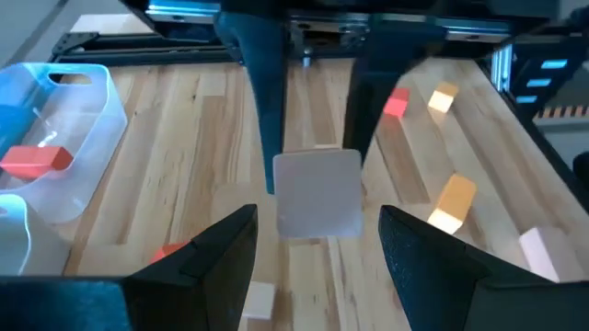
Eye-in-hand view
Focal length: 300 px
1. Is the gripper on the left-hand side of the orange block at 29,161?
No.
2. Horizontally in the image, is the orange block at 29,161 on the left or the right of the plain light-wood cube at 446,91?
Left.
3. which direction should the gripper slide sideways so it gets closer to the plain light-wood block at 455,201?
Right.
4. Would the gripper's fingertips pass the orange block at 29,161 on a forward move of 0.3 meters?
Yes.
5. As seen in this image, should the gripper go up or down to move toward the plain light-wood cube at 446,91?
Up.
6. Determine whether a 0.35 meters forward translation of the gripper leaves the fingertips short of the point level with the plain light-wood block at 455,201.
No.
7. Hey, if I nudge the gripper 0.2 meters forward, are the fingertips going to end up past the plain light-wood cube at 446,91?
No.
